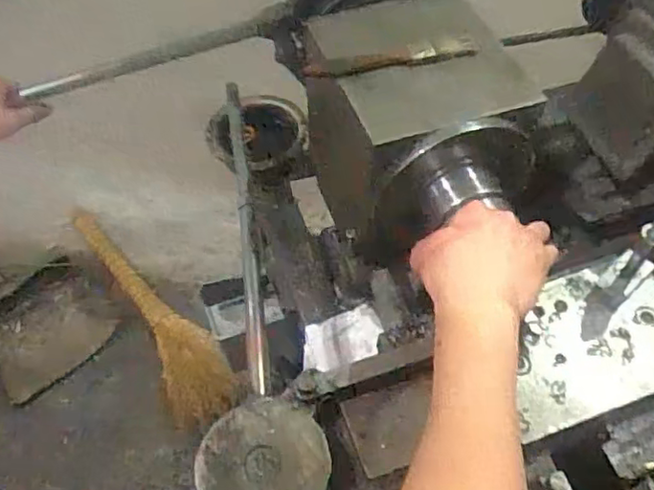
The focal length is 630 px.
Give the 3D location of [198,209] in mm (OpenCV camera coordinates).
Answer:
(-373, -104, 1818)

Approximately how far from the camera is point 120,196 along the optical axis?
72.54 inches

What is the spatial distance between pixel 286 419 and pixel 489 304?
0.190 meters

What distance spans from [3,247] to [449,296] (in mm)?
1548

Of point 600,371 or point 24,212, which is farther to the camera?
point 24,212

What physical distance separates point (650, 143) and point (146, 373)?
1.211 m

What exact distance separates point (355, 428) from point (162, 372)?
108.5 centimetres

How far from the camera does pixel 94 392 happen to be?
1479 millimetres

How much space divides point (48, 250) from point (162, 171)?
0.405m

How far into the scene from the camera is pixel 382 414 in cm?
50.8

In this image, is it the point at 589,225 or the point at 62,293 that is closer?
the point at 589,225

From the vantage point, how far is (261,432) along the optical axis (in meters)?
0.494

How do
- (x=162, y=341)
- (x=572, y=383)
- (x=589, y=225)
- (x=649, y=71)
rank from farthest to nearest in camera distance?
1. (x=162, y=341)
2. (x=589, y=225)
3. (x=649, y=71)
4. (x=572, y=383)

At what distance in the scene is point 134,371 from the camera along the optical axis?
150.1 centimetres

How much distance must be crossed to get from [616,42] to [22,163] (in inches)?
66.65

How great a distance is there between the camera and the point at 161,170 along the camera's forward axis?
1.898m

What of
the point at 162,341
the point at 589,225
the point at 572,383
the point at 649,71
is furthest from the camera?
the point at 162,341

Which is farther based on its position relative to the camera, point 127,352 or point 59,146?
point 59,146

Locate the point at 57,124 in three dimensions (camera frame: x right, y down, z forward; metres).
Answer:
(-0.839, -0.375, 1.950)

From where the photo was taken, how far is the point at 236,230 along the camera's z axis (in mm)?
1771

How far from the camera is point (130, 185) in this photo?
1.862 m

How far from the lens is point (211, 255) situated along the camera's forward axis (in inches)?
68.44

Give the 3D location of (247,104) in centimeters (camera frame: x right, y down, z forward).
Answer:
(-11.4, -20.1, 89.4)
